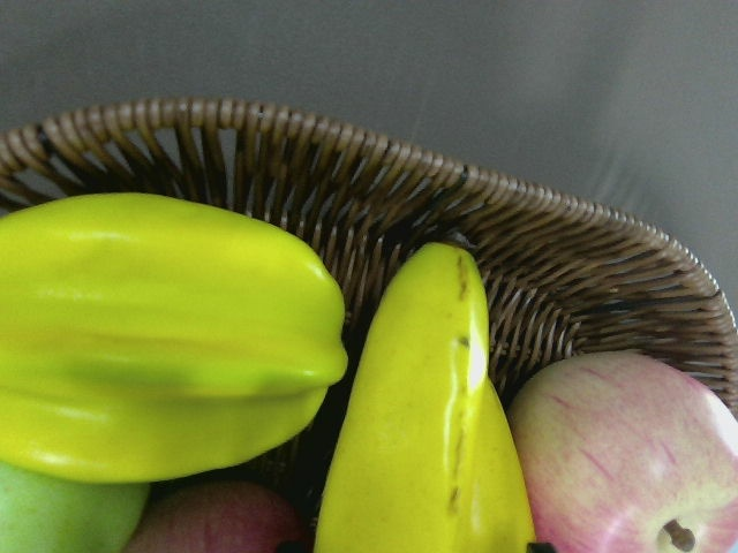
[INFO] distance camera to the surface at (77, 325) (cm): 11.7
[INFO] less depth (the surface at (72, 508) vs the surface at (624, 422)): surface at (72, 508)
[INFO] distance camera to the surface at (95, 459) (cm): 12.2
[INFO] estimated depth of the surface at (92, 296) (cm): 11.8
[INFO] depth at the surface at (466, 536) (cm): 13.0
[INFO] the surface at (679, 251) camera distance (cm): 16.9
